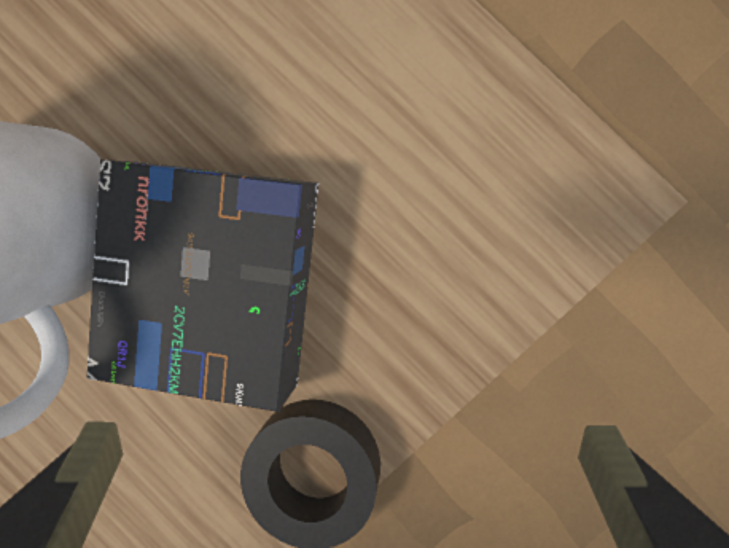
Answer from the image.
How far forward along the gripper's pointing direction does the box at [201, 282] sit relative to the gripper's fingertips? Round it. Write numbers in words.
Eleven centimetres

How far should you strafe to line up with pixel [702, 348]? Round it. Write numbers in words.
Right thirteen centimetres

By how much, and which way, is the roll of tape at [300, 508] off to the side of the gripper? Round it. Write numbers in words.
Left two centimetres

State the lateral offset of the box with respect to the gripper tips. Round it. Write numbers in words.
Left five centimetres

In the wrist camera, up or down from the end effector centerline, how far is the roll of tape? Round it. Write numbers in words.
Down thirteen centimetres

